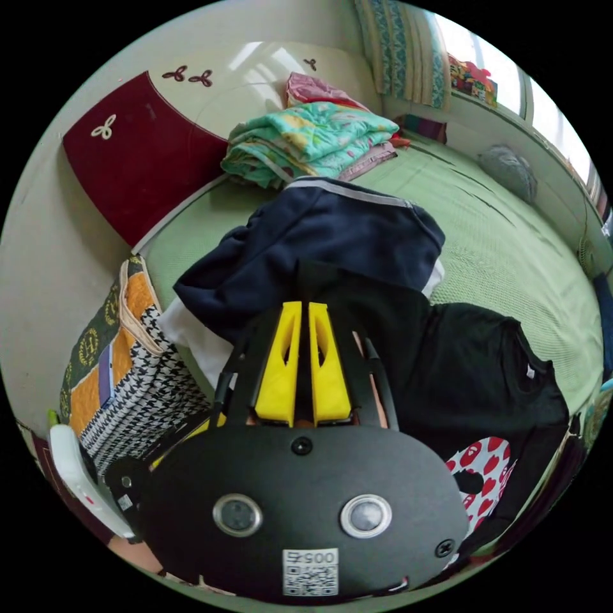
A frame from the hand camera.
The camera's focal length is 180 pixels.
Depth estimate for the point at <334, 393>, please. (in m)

The depth is 0.066 meters.

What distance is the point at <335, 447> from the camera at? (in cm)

Its depth is about 4.4 centimeters.

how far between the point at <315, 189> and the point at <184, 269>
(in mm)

Looks like 317 millimeters.

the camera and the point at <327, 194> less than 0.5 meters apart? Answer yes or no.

Yes.

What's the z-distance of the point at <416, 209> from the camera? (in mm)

178 millimeters or so.

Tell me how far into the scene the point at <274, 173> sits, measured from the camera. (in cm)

Around 32.8 centimeters.

